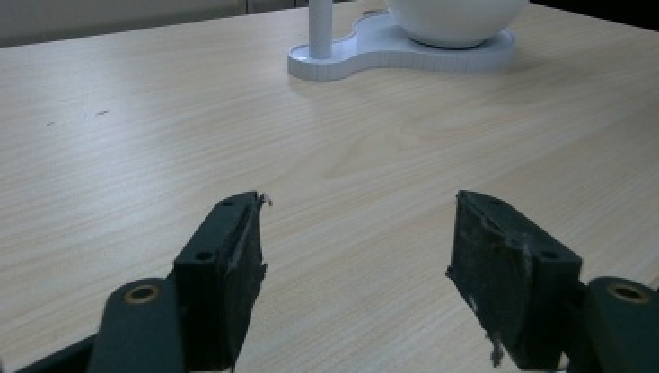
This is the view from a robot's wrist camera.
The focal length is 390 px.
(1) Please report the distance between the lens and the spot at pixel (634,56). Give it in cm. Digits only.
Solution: 41.7
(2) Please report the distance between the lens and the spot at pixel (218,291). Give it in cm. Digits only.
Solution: 6.9
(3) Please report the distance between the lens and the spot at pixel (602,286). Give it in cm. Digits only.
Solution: 6.6
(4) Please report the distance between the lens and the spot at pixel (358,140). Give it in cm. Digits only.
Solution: 25.8
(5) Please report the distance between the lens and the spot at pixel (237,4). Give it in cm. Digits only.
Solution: 168.8
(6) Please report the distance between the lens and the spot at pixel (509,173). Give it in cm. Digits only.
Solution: 23.4
